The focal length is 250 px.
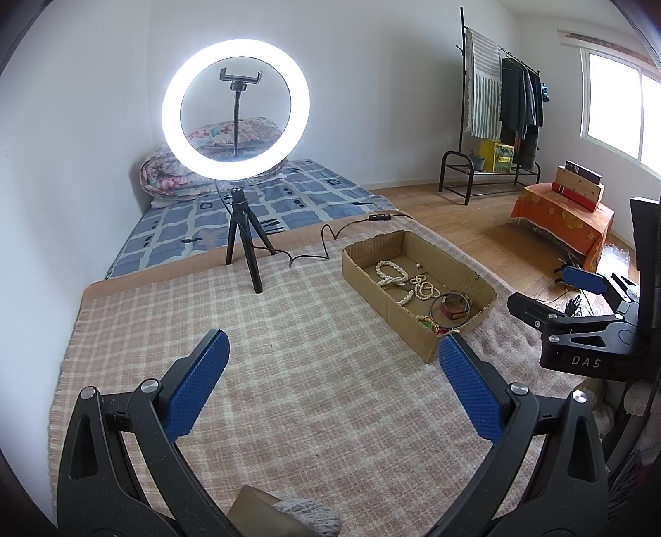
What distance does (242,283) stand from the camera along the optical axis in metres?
0.50

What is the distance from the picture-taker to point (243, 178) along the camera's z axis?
0.42 m

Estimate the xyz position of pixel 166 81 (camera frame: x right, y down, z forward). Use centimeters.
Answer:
(-97.8, -105.9, 98.6)

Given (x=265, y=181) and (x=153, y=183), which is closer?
(x=153, y=183)

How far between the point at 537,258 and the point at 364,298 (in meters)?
1.32

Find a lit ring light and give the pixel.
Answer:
(236, 110)

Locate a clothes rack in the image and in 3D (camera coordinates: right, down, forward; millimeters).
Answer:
(500, 124), at (1518, -1222, 1672)

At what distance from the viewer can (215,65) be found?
0.944 feet

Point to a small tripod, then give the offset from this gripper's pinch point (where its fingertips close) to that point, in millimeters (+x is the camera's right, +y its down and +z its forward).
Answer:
[248, 247], offset (-161, -61, 346)

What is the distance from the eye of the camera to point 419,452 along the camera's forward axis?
0.22 m

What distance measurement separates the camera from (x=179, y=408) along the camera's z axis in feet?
0.20

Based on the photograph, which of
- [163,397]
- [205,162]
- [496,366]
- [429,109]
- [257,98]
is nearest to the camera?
[163,397]

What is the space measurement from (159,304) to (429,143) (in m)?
2.28

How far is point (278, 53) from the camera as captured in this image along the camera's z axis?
30.9 centimetres

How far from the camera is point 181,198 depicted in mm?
1020

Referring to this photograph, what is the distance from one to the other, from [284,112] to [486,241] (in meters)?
1.49

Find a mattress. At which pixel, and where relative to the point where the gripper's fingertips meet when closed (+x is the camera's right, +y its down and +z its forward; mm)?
(289, 203), offset (-156, -250, 799)

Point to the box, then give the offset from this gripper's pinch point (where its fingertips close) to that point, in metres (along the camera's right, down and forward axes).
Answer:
(405,314), offset (0.104, 0.041, 0.211)

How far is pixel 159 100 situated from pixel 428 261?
1637 mm

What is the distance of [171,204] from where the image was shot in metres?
1.01

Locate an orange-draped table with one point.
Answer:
(562, 219)

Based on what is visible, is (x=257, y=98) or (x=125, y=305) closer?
(x=125, y=305)

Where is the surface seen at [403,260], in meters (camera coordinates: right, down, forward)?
(0.156, 0.000, 0.544)
